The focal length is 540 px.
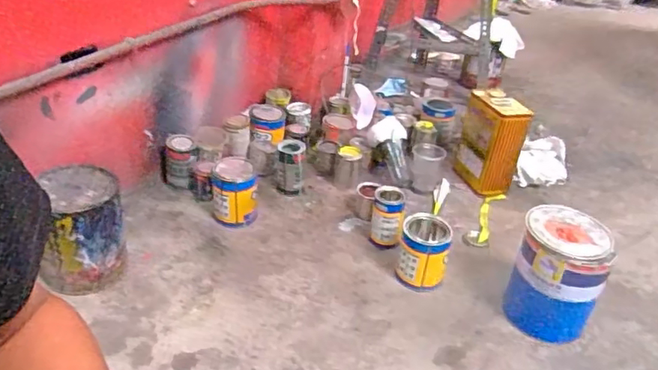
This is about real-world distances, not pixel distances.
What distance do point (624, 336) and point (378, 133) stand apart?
715mm

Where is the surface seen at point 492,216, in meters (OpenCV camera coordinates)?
(0.411, 0.080, 1.352)

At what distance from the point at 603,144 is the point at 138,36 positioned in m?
1.41

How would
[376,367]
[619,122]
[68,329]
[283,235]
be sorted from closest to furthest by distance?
[68,329] → [376,367] → [283,235] → [619,122]

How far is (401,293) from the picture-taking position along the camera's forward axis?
111.5cm

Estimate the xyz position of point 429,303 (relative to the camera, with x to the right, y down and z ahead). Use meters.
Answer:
(0.204, 0.242, 1.095)

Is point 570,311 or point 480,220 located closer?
point 570,311

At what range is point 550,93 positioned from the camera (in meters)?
2.04

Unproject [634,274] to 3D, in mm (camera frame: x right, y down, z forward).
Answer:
(687, 202, 1207)

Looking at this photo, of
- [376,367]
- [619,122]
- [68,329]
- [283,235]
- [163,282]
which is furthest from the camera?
[619,122]

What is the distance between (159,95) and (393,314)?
2.354ft

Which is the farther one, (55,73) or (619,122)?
(619,122)

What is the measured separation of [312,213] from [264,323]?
0.37 m

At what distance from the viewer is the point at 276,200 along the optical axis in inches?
53.35

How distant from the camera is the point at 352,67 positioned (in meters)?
1.77

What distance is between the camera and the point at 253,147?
1.42 m

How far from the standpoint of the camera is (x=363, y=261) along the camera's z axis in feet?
3.91

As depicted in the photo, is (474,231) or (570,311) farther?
(474,231)

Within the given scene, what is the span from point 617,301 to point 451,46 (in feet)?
3.29

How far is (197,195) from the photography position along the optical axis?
131.2cm

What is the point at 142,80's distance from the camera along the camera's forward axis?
1.18 metres

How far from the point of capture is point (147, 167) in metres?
1.27

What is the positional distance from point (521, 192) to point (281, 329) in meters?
0.81
